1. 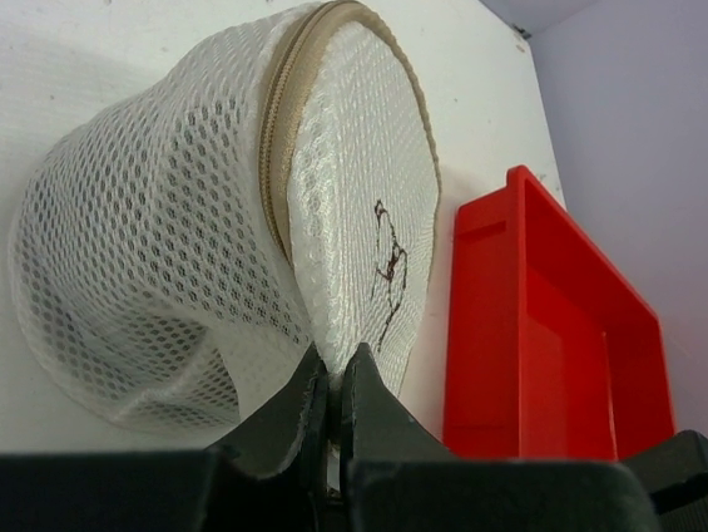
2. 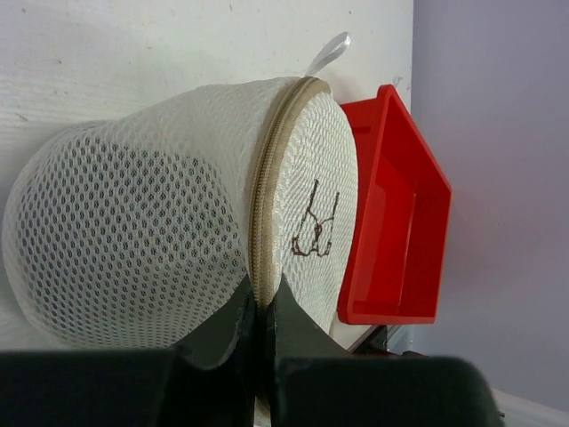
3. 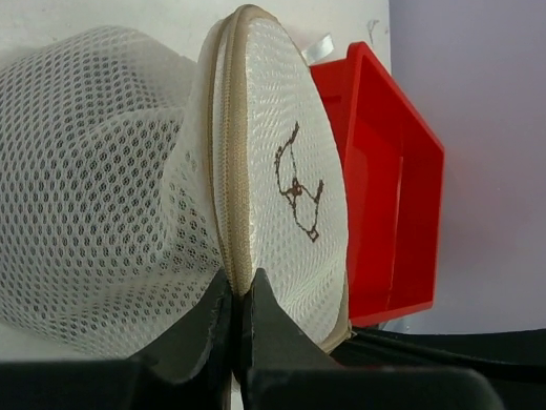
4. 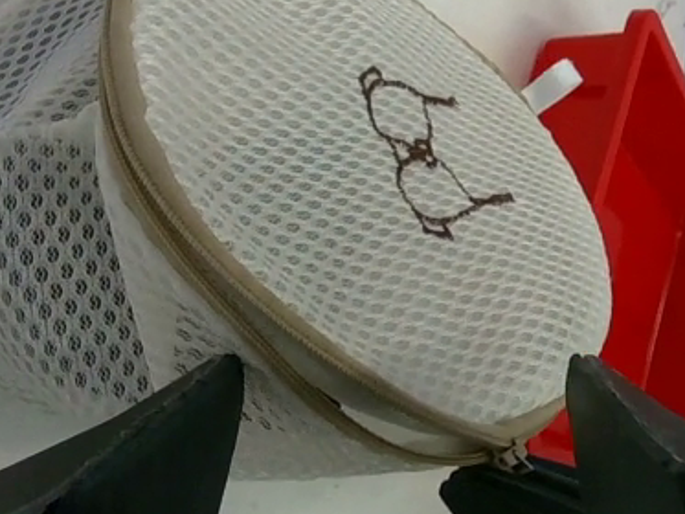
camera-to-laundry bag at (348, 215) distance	6.6 in
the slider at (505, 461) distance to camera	6.5 in
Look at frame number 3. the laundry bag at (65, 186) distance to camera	6.6 in
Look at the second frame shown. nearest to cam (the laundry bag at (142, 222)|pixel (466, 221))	The laundry bag at (142, 222)
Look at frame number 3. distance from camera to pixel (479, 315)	31.2 in
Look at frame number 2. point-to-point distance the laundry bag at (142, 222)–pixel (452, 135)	28.7 in
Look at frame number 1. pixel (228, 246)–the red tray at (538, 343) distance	19.2 in
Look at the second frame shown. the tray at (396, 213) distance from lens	27.3 in
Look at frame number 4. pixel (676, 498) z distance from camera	3.0 in
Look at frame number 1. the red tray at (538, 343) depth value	21.5 in
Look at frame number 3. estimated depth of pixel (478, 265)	30.2 in
